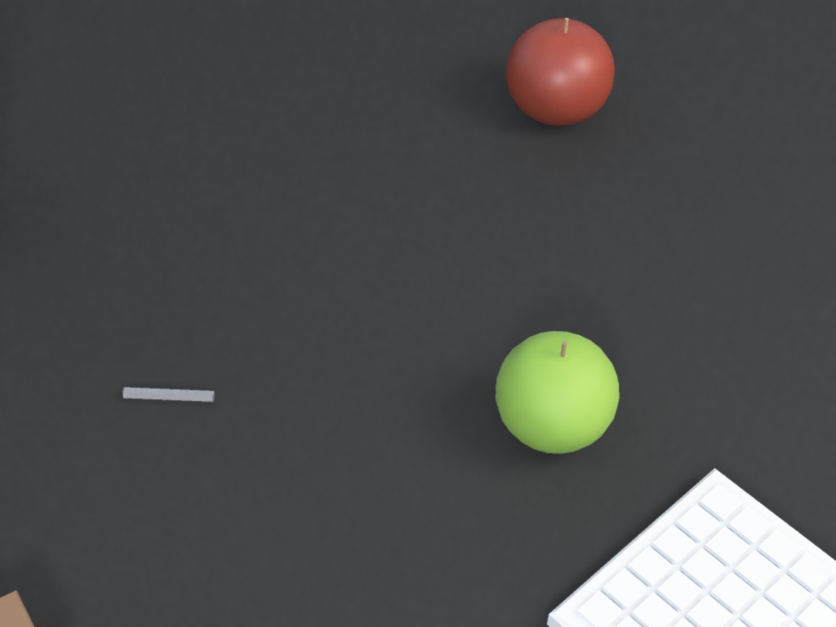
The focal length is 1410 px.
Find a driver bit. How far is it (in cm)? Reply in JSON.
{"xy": [168, 394], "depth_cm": 78.7}
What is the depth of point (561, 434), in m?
0.737
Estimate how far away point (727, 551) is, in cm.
71.3
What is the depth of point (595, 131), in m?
0.954
